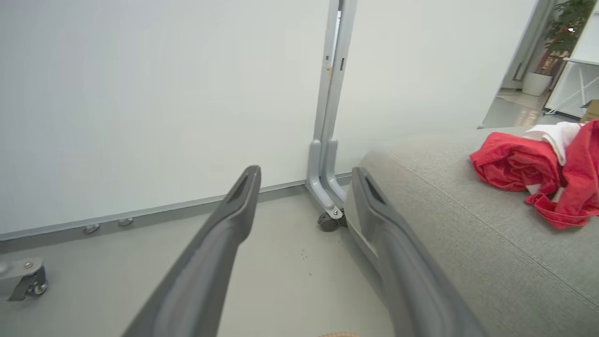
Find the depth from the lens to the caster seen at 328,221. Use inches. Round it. Its depth is about 30 in.
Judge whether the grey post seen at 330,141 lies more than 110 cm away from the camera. no
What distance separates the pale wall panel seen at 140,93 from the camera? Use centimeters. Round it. I'd say 53 cm.
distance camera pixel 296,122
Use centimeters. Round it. 74 cm from the camera.
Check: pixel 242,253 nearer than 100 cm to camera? yes
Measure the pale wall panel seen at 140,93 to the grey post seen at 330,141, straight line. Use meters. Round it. Around 0.57 m, point to point.
